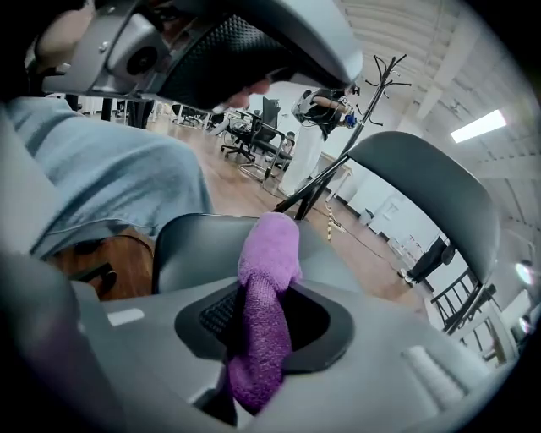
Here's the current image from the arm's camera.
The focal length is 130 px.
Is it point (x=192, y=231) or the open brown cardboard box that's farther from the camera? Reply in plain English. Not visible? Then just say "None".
None
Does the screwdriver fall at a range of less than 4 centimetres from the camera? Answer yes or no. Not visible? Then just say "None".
None
